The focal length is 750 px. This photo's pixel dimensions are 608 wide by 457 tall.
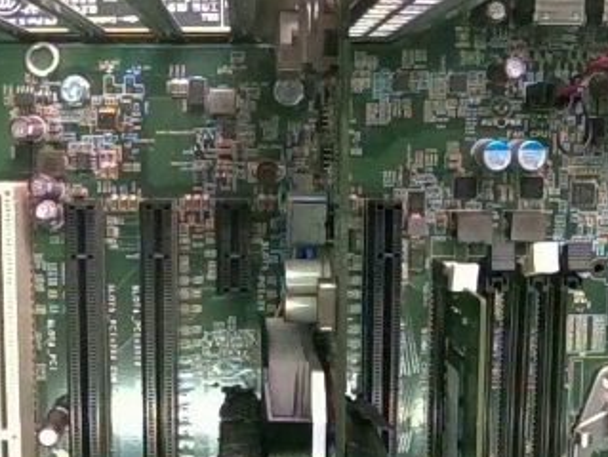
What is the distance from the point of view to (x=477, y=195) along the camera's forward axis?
213mm

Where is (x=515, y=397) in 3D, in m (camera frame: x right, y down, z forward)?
(0.060, 0.048, 0.220)

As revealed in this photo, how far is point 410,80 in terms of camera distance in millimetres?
207

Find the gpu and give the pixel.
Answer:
(304, 294)

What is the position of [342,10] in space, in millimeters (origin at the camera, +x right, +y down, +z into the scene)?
(8, -45, 153)

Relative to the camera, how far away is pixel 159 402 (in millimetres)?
212

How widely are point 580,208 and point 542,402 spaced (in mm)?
56

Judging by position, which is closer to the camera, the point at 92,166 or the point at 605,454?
the point at 92,166

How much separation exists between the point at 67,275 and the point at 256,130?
66 millimetres

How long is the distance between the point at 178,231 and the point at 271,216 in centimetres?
2.6

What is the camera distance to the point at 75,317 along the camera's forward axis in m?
0.207

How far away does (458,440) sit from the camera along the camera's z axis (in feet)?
0.716

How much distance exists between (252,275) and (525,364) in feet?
0.268

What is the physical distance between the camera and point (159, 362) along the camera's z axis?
0.211 m

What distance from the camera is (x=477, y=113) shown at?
21.0cm

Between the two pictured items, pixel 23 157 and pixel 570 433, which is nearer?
pixel 23 157

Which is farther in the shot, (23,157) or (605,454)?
(605,454)

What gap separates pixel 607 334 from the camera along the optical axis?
0.723ft
